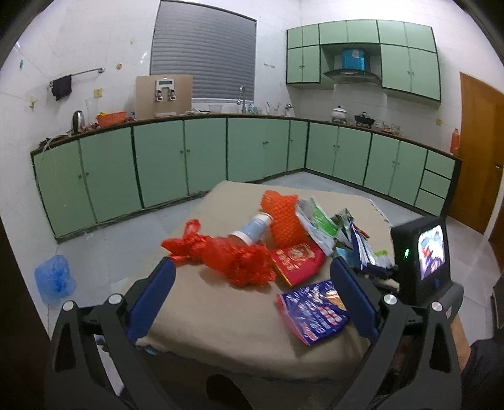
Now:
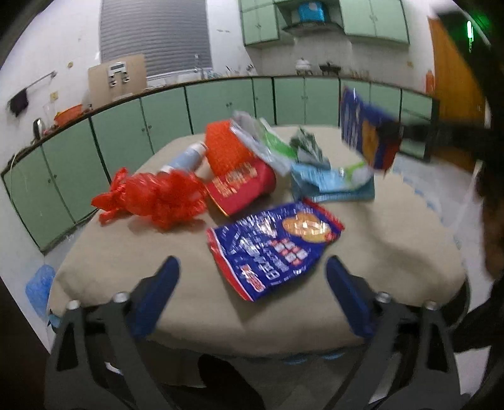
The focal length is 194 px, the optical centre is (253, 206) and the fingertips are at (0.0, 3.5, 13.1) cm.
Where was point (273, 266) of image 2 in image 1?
[320, 324]
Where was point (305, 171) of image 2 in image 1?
[344, 253]
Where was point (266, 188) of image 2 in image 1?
[318, 267]
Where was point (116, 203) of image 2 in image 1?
[188, 251]
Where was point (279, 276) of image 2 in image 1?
[325, 331]
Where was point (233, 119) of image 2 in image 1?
[297, 203]
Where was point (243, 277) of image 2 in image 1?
[302, 330]
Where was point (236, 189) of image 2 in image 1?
[298, 265]
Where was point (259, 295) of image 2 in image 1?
[313, 342]
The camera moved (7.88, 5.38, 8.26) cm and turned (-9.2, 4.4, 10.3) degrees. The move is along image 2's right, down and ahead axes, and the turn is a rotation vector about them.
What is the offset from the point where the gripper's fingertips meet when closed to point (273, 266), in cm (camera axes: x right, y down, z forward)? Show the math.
Match in image 1: (320, 324)
Lens distortion: too large to triangulate
Depth by eye ≈ 15.3 cm
Right of the camera ≈ 1.6 cm
Down from the camera ≈ 4.9 cm
Offset = (right, down, depth) - fingertips = (1.6, 4.9, 15.3) - (0.0, 3.5, 13.1) = (1.6, 1.4, 2.2) cm
If I closed now, would that point be between the fingertips? no
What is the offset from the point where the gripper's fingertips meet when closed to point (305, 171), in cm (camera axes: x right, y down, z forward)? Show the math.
Match in image 1: (344, 253)
Lens distortion: too large to triangulate
Depth by eye ≈ 25.0 cm
Right of the camera ≈ 7.0 cm
Down from the camera ≈ -4.8 cm
Offset = (right, down, depth) - fingertips = (7.0, -4.8, 25.0) - (0.0, 3.5, 13.1) = (7.0, -8.3, 11.9) cm
If I closed now, would that point be between the fingertips? no
